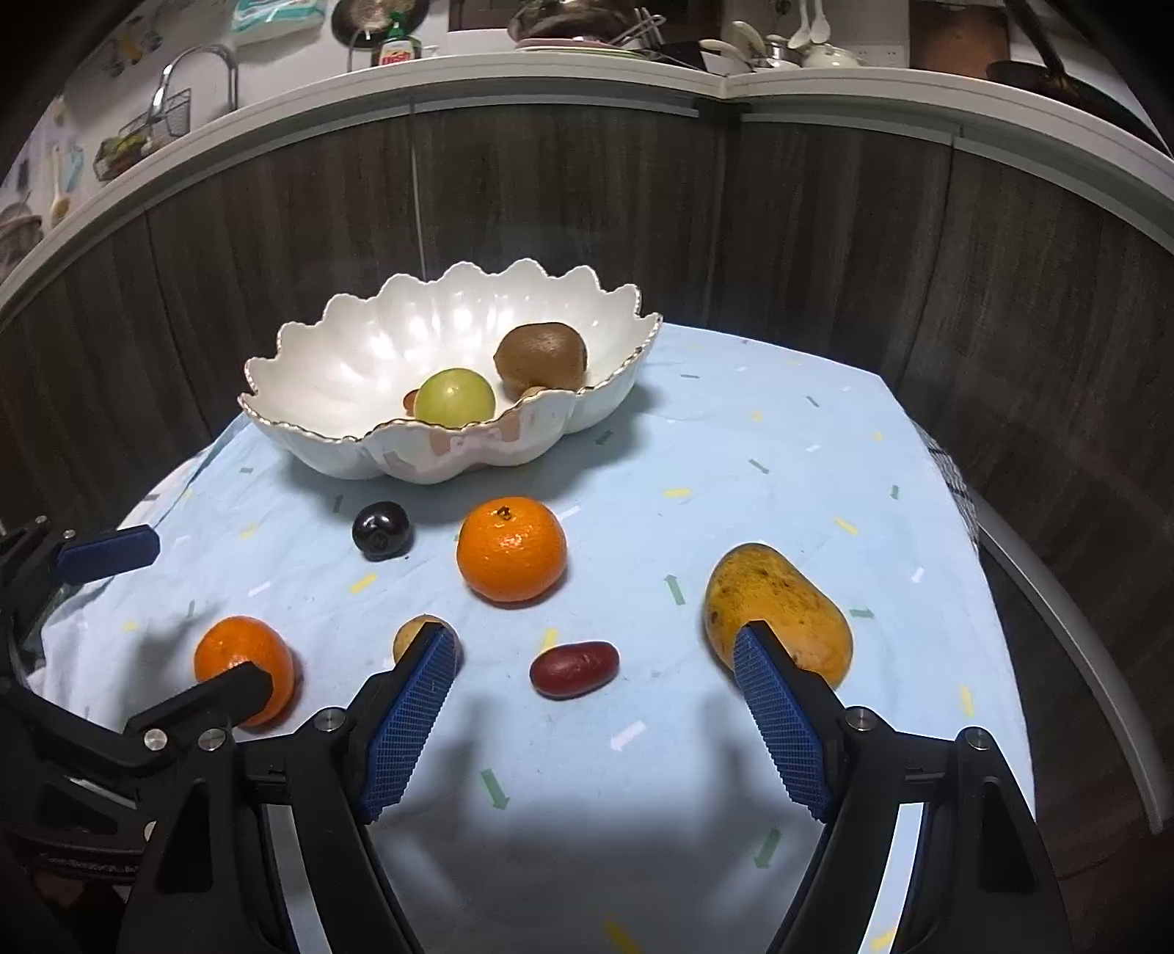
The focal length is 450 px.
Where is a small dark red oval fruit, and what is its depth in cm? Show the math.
Position in the image: (574, 668)
Edges: (529, 679), (619, 661)
Apparent span = sqrt((619 - 529)^2 + (679 - 661)^2) = 92 px
Actual span ≈ 3.3 cm
Distance from the camera = focal length * actual span / apparent span = 450 * 3.3 / 92 = 16.1 cm
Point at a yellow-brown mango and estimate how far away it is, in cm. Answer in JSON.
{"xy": [778, 613], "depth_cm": 14.5}
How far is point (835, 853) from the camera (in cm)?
4.3
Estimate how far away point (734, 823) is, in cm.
11.8
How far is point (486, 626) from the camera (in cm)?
18.0
